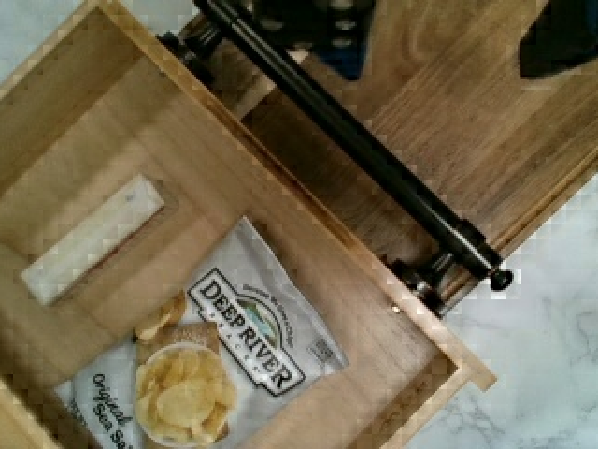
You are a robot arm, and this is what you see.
Q1. Of the spot at pixel 520,103 and the spot at pixel 19,408, which sits deeper in the scene?
A1. the spot at pixel 520,103

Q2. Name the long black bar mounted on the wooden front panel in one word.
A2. Handle

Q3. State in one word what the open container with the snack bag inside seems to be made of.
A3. Wood

Q4. Let me know whether the shallow light bamboo-wood drawer at pixel 204,232 is farther from the camera than 9 in.
A4. yep

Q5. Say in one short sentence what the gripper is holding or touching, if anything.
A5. The gripper does not appear to be holding anything.

